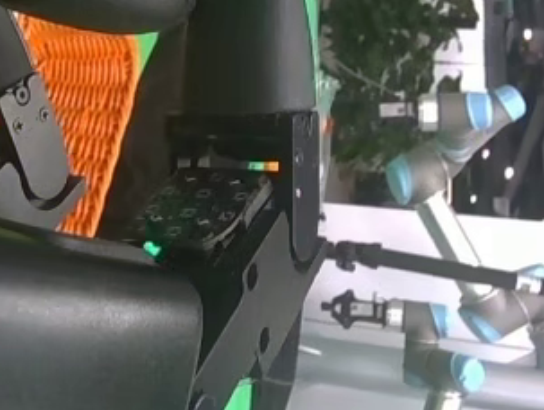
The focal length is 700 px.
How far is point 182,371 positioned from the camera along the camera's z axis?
10.4cm

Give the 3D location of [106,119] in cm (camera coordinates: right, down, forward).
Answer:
(-13.4, -6.9, 55.3)

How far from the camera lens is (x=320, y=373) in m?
1.729

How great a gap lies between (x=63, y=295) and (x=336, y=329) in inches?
62.08

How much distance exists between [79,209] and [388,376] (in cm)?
132.5

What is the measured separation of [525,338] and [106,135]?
1.468 m

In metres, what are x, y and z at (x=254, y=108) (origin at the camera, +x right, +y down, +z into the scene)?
(-0.004, -0.021, 0.151)

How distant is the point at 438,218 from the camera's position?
5.667 ft

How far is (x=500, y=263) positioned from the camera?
194.3cm

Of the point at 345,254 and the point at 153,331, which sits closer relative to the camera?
the point at 153,331

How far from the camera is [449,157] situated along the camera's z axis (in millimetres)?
1576

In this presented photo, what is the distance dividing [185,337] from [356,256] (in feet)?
2.886

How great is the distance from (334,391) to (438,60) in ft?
10.197

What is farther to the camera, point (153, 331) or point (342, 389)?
point (342, 389)

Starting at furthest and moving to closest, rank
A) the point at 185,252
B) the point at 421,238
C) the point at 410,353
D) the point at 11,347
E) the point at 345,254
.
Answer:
the point at 421,238
the point at 410,353
the point at 345,254
the point at 185,252
the point at 11,347

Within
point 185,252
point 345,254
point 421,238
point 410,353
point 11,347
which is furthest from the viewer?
point 421,238

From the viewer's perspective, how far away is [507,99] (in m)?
1.379

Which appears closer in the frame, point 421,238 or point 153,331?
point 153,331

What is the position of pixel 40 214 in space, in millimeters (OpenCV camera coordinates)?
(-59, 3, 174)

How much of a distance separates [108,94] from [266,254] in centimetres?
45.0

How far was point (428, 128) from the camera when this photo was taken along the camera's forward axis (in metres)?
1.349

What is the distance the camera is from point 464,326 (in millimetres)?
1743

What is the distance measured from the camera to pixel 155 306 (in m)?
0.099
